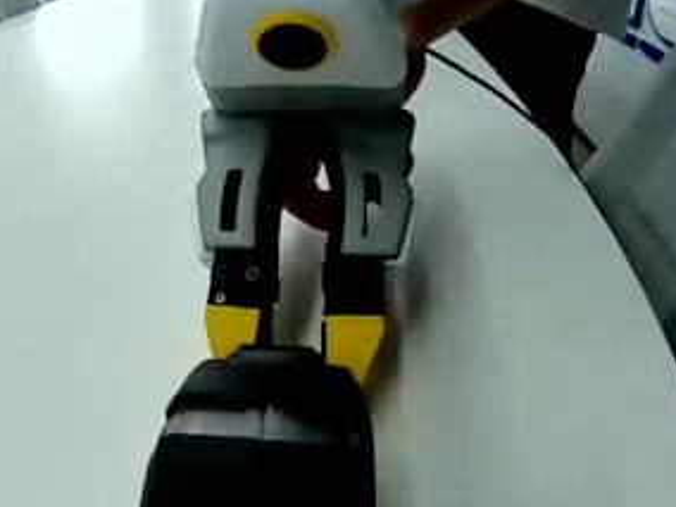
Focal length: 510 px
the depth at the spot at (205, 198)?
19.1 cm

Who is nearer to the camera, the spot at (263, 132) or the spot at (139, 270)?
the spot at (263, 132)

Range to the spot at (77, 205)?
29.2 cm

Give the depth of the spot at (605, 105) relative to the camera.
233.5 cm

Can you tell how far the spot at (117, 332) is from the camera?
20.9 cm

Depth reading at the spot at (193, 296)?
23.2 cm

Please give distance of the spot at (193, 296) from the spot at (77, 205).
12.7 cm

